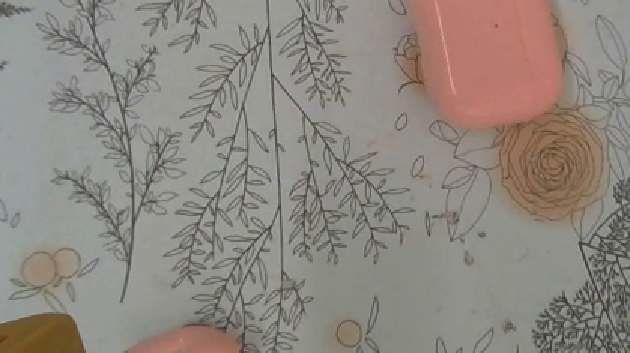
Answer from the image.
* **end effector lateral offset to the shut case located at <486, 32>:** right 3 centimeters
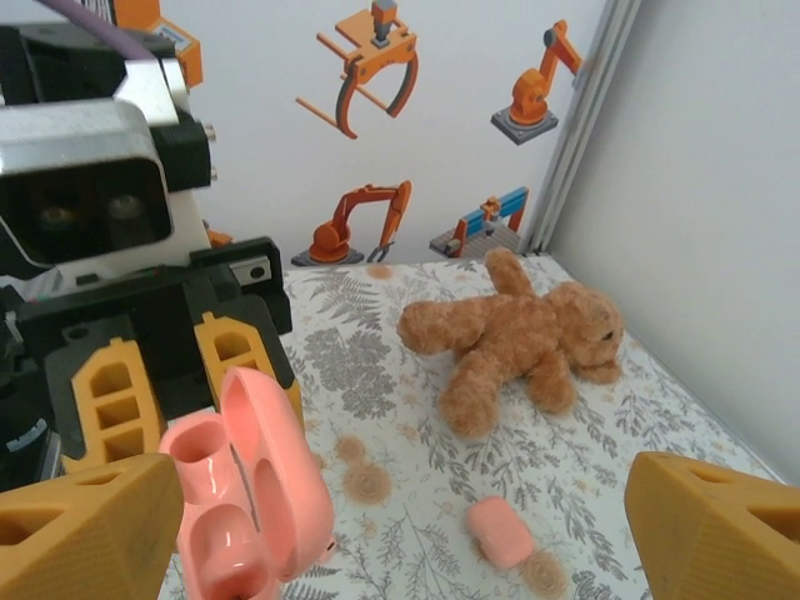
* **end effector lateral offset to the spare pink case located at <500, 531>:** right 9 centimeters
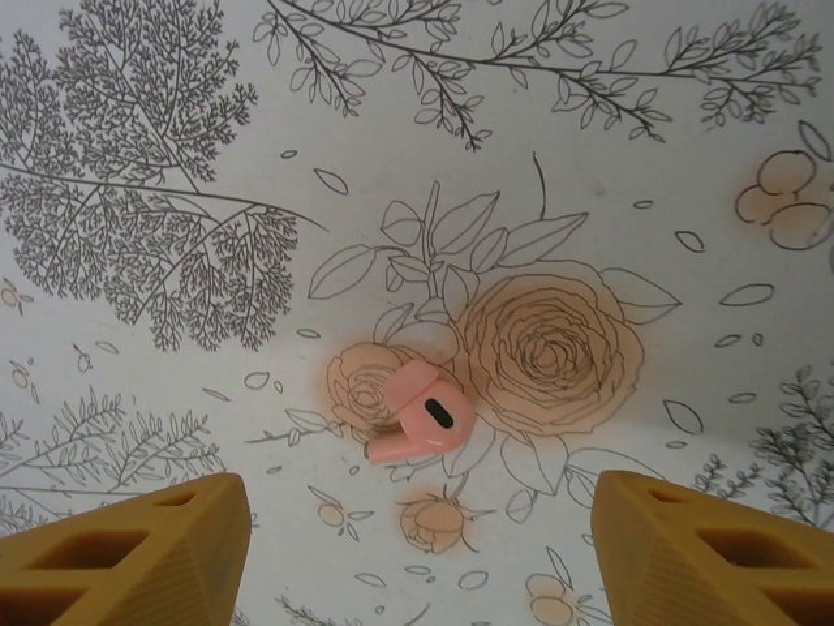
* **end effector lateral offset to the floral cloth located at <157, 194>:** left 6 centimeters
